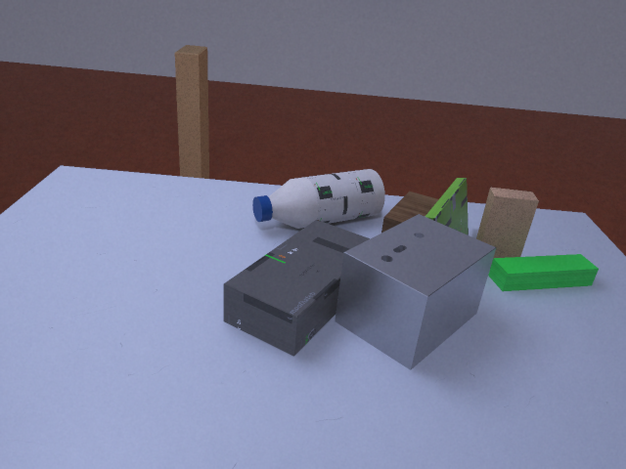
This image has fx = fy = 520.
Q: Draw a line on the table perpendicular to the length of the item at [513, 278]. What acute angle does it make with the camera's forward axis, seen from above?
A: ~12 degrees.
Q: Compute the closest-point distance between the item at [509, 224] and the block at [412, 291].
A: ~3.3 inches.
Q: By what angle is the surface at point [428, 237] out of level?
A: ~1 degree.
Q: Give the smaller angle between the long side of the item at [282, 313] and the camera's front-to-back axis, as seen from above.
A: ~29 degrees.
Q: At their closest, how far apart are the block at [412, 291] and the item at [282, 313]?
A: ~0.2 inches.
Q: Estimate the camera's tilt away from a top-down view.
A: ~61 degrees.
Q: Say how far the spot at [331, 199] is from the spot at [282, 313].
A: ~8.8 inches.
